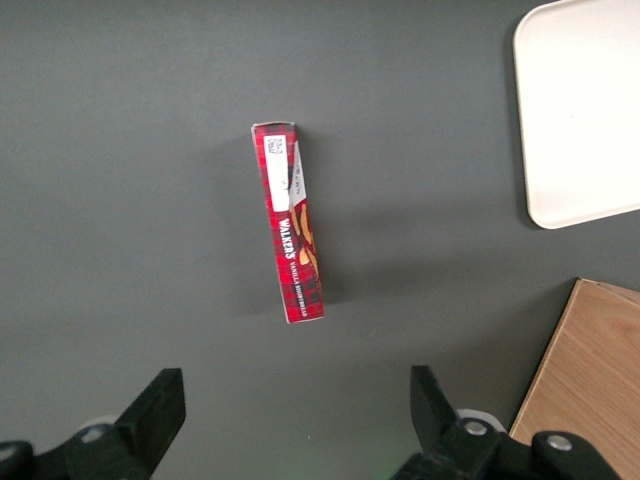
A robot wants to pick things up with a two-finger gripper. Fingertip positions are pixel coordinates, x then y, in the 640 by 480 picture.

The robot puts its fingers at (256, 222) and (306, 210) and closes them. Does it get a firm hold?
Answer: Yes

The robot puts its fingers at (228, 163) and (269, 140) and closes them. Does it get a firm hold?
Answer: No

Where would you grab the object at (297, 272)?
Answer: [[264, 229], [306, 223]]

